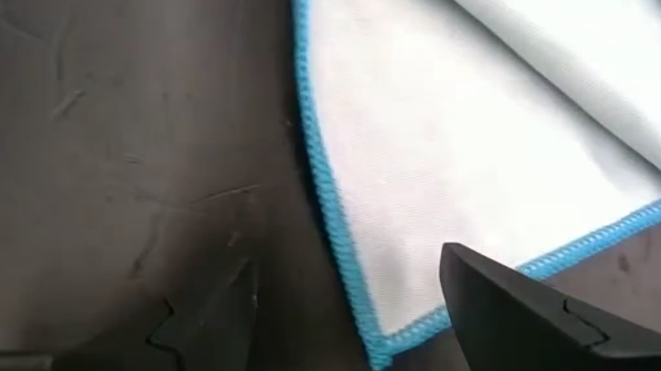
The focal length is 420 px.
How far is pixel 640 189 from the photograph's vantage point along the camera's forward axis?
0.135 metres

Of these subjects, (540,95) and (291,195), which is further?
(540,95)

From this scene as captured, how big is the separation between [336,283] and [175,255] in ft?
0.133

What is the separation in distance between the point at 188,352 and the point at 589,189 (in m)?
0.123

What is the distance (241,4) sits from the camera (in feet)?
0.359

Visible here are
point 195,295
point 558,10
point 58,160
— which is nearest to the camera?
point 195,295

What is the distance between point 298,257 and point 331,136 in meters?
0.032

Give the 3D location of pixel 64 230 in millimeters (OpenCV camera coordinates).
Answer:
(-61, 10, 93)

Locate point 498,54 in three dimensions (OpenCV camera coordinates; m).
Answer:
(0.050, -0.039, 0.128)

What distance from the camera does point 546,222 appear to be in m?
0.124

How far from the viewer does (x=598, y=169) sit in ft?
0.430

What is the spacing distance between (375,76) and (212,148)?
0.155ft

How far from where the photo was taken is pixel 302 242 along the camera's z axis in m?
0.104

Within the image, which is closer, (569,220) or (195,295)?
(195,295)

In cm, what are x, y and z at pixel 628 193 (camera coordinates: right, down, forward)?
(9.3, 0.2, 13.3)

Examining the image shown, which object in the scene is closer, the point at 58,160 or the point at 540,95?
the point at 58,160

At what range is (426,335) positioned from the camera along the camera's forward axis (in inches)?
4.40

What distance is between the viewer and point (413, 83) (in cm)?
11.7

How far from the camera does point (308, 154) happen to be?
0.107m

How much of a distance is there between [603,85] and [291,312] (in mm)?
112

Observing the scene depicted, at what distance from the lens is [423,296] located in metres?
0.112

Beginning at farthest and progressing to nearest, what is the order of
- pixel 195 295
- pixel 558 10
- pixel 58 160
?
pixel 558 10, pixel 58 160, pixel 195 295

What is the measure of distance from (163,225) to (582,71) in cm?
12.6
